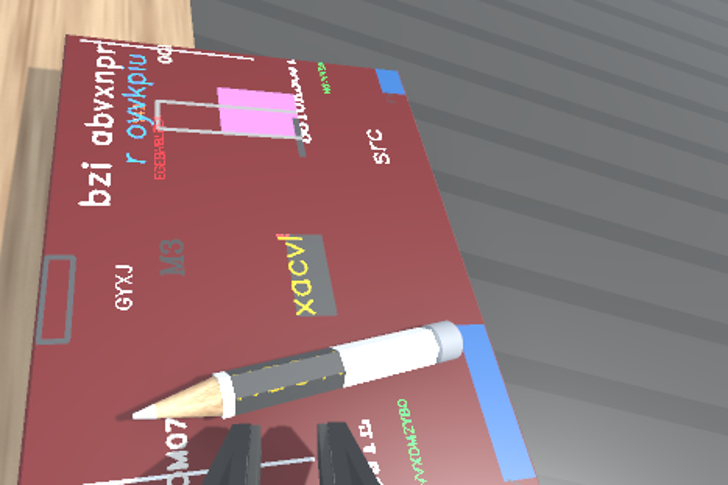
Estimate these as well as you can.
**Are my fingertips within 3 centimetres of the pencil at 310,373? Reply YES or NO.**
YES.

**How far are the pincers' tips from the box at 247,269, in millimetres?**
About 48 millimetres.

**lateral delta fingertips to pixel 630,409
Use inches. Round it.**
Estimate: 5 inches to the right.

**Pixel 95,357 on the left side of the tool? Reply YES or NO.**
YES.

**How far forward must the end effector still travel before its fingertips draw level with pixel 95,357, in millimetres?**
It's 11 millimetres.

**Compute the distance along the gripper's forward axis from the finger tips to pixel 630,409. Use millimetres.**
58 millimetres or so.

